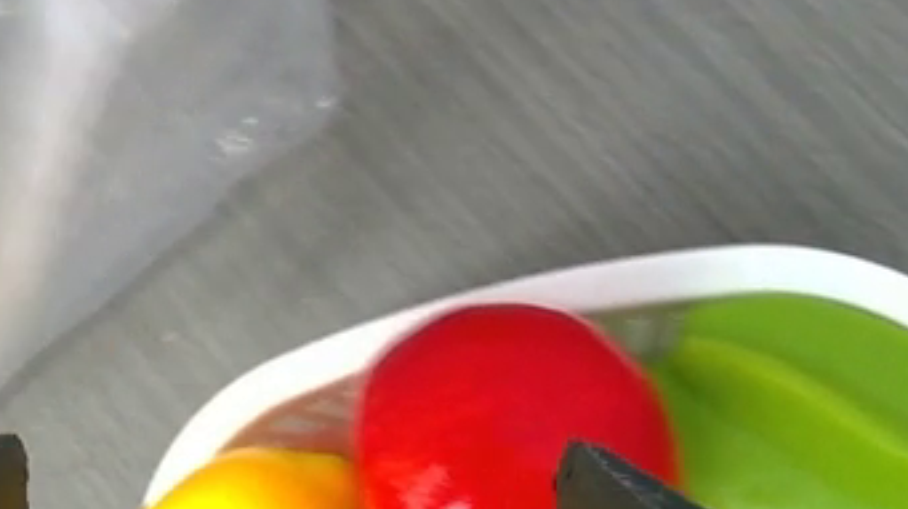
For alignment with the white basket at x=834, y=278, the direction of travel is right.
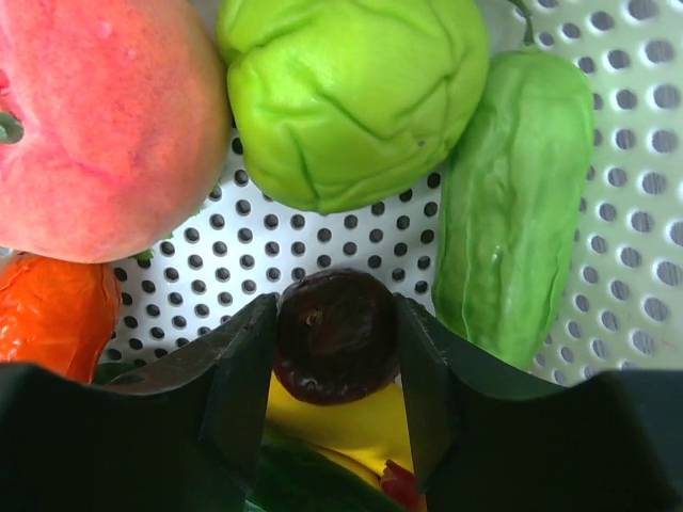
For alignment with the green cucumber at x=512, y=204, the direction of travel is right.
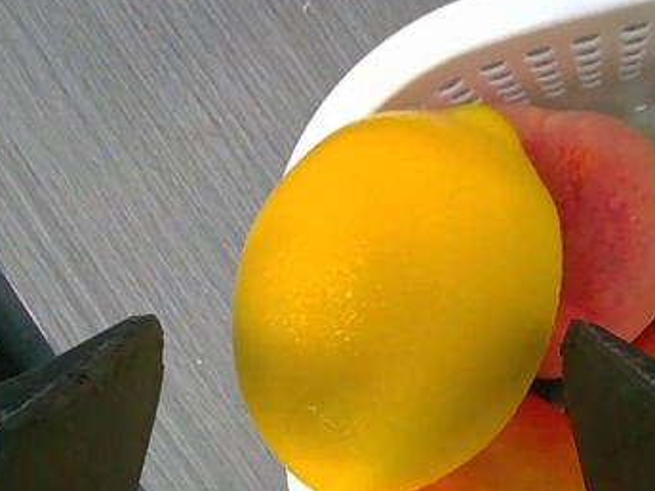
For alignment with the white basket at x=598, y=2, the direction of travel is right.
